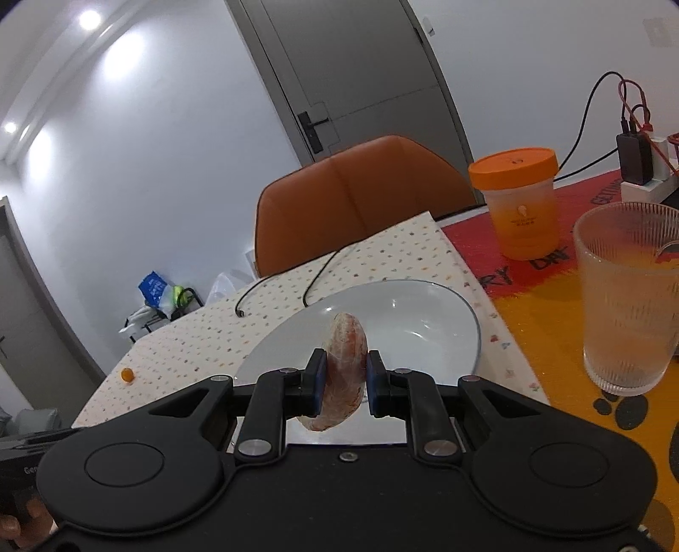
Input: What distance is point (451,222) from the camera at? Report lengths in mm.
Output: 470 millimeters
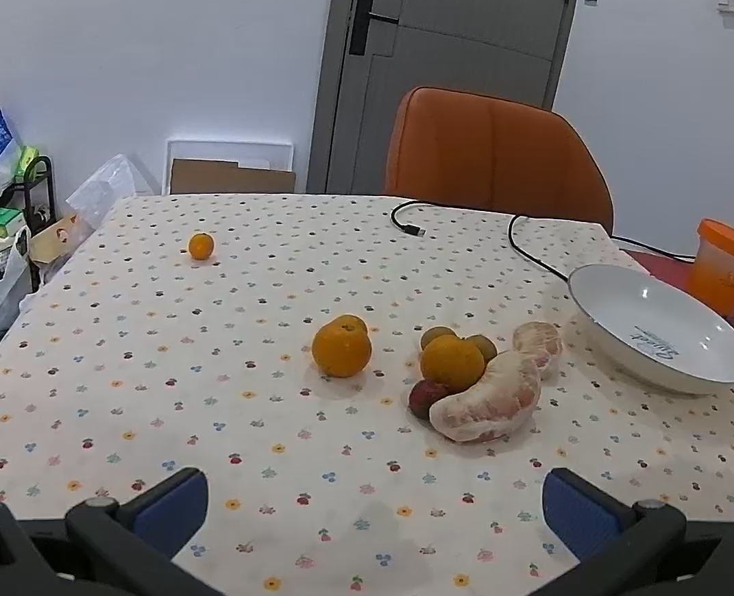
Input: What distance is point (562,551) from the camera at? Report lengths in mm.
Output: 224 millimeters
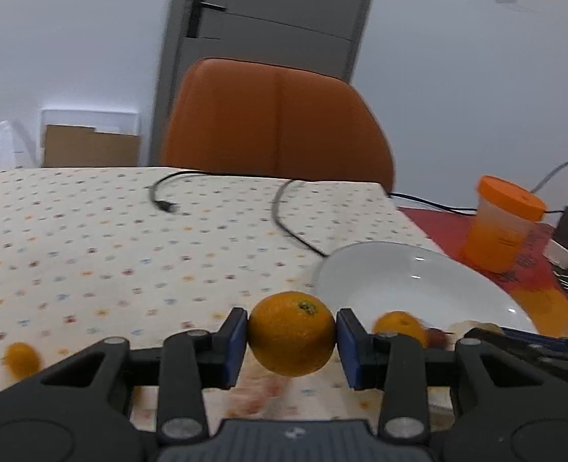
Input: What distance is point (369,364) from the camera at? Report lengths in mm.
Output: 98 millimeters
